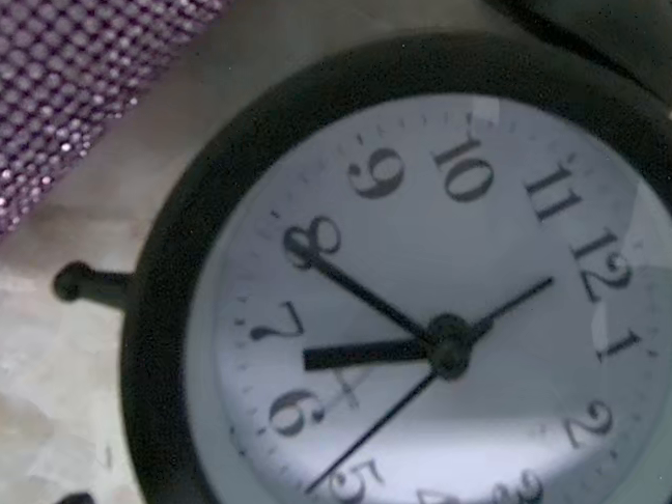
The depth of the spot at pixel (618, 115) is 8.5 cm.
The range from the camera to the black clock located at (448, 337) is 10.0 cm.
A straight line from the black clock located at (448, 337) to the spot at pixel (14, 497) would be 10.1 cm long.
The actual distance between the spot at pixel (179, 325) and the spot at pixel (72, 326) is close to 5.5 cm.
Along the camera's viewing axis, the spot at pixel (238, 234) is 9.9 cm out.
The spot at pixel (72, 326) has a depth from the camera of 14.6 cm.
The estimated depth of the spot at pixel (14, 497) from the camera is 15.7 cm.
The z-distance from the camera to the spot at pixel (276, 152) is 9.3 cm.
